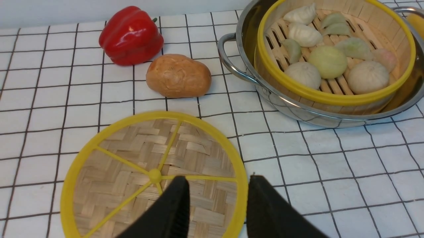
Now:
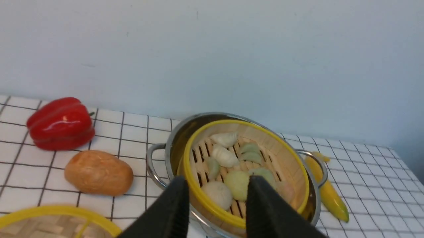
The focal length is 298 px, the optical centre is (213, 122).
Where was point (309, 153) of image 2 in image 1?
[411, 9]
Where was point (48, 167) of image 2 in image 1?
[132, 81]
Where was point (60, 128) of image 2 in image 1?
[130, 40]
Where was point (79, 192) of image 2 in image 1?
[165, 98]
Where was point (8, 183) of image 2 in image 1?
[103, 100]
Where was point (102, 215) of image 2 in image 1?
[191, 115]
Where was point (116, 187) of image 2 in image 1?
[197, 86]
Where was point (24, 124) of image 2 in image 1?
[98, 45]
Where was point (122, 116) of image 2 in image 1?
[185, 19]
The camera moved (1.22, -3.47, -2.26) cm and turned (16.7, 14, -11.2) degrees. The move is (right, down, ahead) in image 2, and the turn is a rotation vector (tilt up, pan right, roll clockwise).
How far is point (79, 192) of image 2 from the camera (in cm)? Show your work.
Match in image 1: (165, 98)
Lens distortion: small
With the camera's turn undone = (165, 98) rotated by (-16.7, -14, 11.2) degrees = (81, 170)
Shift in y = 170 - 192 = -22 px
Pixels from centre = 170 - 122 = 48 px
Depth = (focal length × move down - pixels from centre × move ahead) / shift = (298 × (-3.47) - 48 × (-2.26)) / (-22) = (-1034.06 - (-108.48)) / (-22) = -925.58 / (-22) = 42.1 cm
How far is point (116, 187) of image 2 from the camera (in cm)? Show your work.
Match in image 1: (197, 86)
Lens distortion: small
With the camera's turn undone = (197, 86) rotated by (-16.7, -14, 11.2) degrees = (120, 164)
Shift in y = 164 - 187 = -23 px
Pixels from centre = 164 - 122 = 42 px
Depth = (focal length × move down - pixels from centre × move ahead) / shift = (298 × (-3.47) - 42 × (-2.26)) / (-23) = (-1034.06 - (-94.92)) / (-23) = -939.14 / (-23) = 40.8 cm
